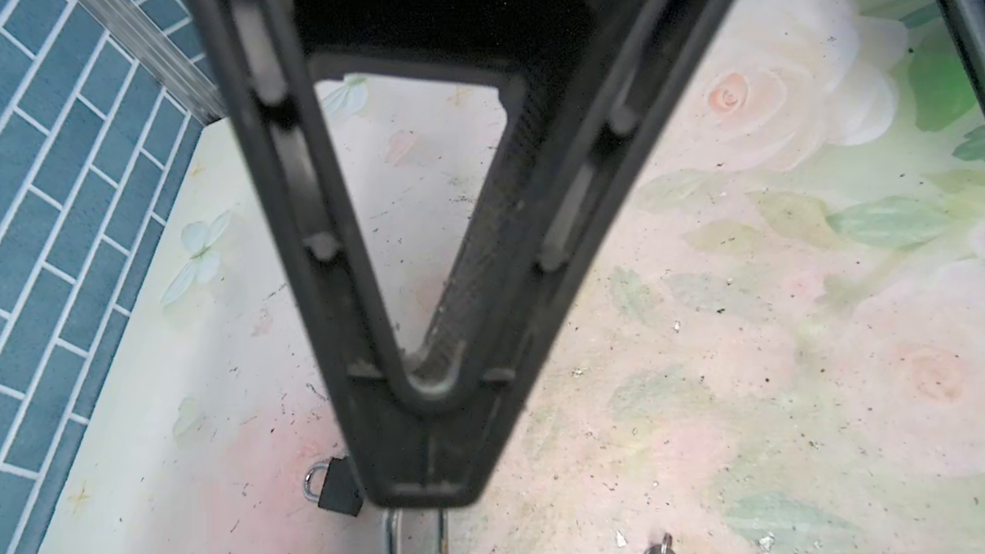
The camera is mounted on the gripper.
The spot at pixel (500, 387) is twenty-four centimetres above the work surface.
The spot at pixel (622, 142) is twenty-five centimetres above the work surface.
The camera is thirty centimetres above the work surface.
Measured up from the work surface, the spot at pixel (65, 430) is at zero centimetres.
